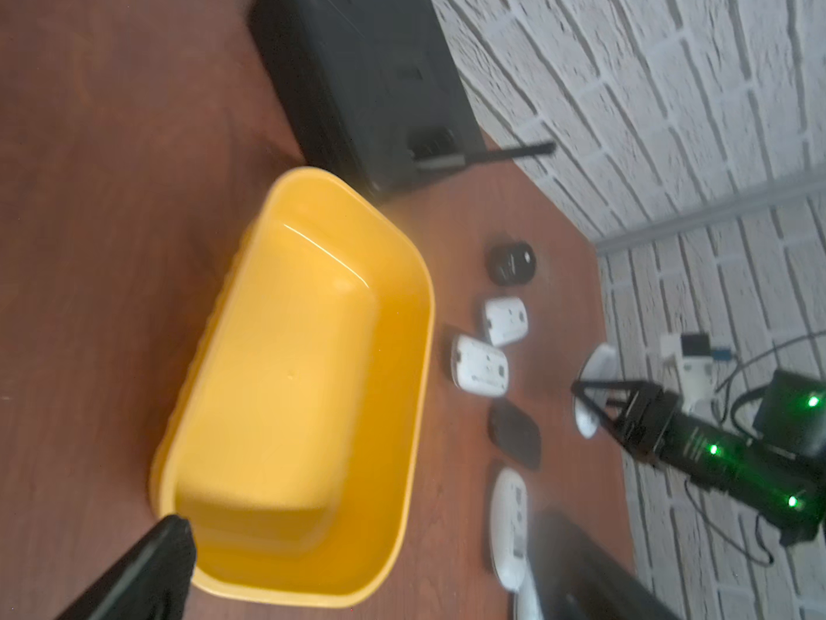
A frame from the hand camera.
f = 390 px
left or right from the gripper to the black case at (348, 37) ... left
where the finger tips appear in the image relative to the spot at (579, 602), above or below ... above
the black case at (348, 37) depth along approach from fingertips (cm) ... 33.1
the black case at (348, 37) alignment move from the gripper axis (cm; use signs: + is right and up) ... (-1.4, 12.4)
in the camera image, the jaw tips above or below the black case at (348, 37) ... below
